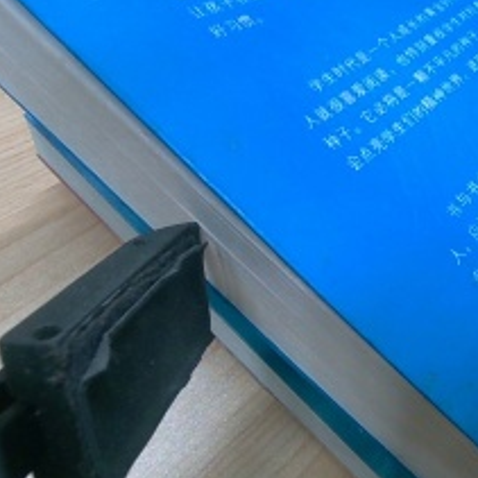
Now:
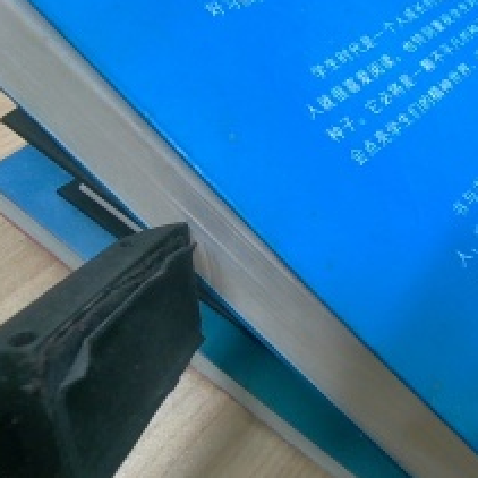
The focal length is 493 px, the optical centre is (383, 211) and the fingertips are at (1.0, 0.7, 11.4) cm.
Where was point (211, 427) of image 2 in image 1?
[237, 412]
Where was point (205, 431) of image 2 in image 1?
[230, 416]
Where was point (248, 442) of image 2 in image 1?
[269, 429]
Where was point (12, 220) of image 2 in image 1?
[66, 182]
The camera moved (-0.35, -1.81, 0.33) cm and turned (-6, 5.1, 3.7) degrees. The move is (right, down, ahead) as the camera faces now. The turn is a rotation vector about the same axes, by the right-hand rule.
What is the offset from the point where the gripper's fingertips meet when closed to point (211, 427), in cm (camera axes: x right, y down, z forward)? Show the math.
In image 1: (237, 412)
Lens distortion: small
Without the rotation = (237, 412) rotated by (6, -5.1, -3.7) degrees = (206, 369)
Parallax in y = 369 − 427 = -58 px
Pixels from centre = 369 − 211 = 158 px
Depth = (focal length × move down − pixels from centre × move ahead) / parallax = (493 × (-1.81) − 158 × 0.33) / (-58) = (-892.33 − 52.14) / (-58) = -944.47 / (-58) = 16.3 cm
Right of the camera = (x − centre x) × depth / focal length = (211 − 383) × 16.3 / 493 = -5.7 cm
Down from the camera = (y − centre y) × depth / focal length = (427 − 211) × 16.3 / 493 = 7.1 cm
From the fingertips = (right, down, depth) − fingertips = (-5.7, 7.1, 16.3) − (1.0, 0.7, 11.4) = (-6.7, 6.4, 4.9) cm
Between the fingers? no
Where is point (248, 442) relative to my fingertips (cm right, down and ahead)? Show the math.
In image 1: (269, 429)
Lens distortion: small
Without the rotation = (269, 429) rotated by (6, -5.1, -3.7) degrees = (240, 382)
Parallax in y = 382 − 442 = -60 px
Pixels from centre = 382 − 211 = 171 px
Depth = (focal length × move down − pixels from centre × move ahead) / parallax = (493 × (-1.81) − 171 × 0.33) / (-60) = (-892.33 − 56.43) / (-60) = -948.76 / (-60) = 15.8 cm
Right of the camera = (x − centre x) × depth / focal length = (248 − 383) × 15.8 / 493 = -4.3 cm
Down from the camera = (y − centre y) × depth / focal length = (442 − 211) × 15.8 / 493 = 7.4 cm
From the fingertips = (right, down, depth) − fingertips = (-4.3, 7.4, 15.8) − (1.0, 0.7, 11.4) = (-5.3, 6.7, 4.4) cm
Between the fingers? no
